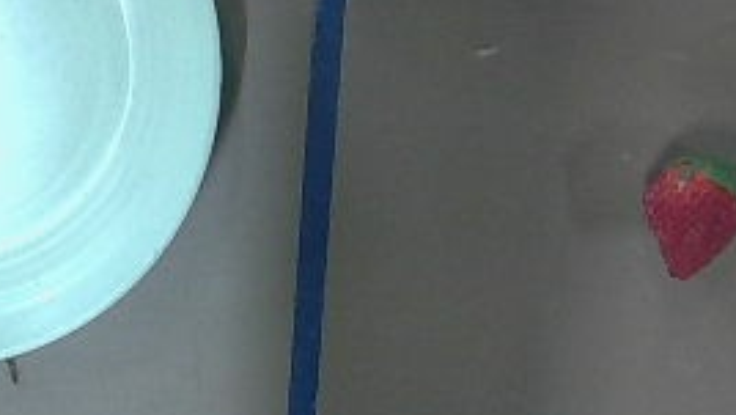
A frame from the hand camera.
<question>What gripper opening do I need for the plump red strawberry at <698, 204>?
[a] 15.0 cm [b] 7.2 cm [c] 30.9 cm [d] 3.5 cm</question>
<answer>[d]</answer>
<question>What's the camera's distance to the plump red strawberry at <698, 204>?
[a] 83.2 cm [b] 39.6 cm [c] 366.7 cm [d] 174.7 cm</question>
<answer>[b]</answer>
